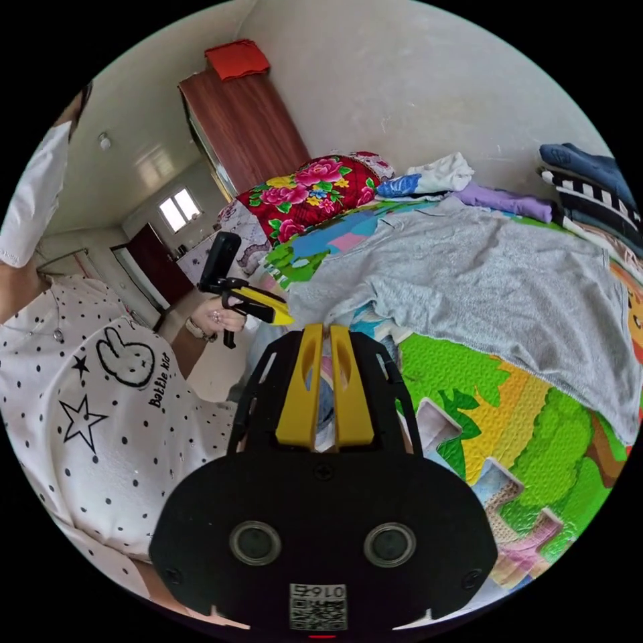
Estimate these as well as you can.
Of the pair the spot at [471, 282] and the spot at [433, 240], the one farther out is the spot at [433, 240].
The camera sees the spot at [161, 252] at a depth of 307.1 cm.
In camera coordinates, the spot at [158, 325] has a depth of 329.6 cm.
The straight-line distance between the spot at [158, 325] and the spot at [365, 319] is 484.1 cm.
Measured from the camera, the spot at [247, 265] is 83.1 cm away.
